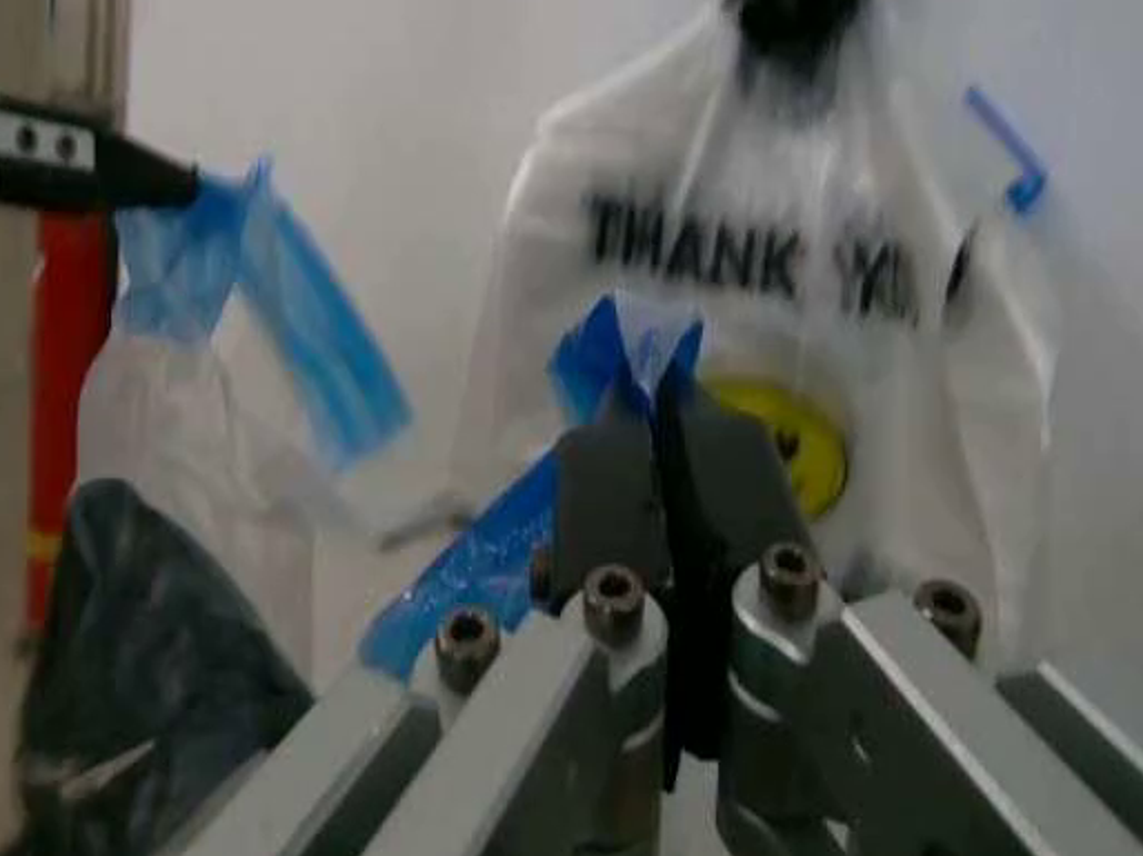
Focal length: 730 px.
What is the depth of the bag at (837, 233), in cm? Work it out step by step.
True span: about 32.1 cm
Edge pixels: (535, 138), (1046, 299)
Span in pixels = sqrt((1046 - 535)^2 + (299 - 138)^2) = 536 px
Distance from the camera = focal length * true span / span in pixels = 730 * 32.1 / 536 = 43.7 cm
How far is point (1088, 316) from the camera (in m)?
0.382
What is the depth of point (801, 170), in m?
0.426
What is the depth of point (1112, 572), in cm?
37.5
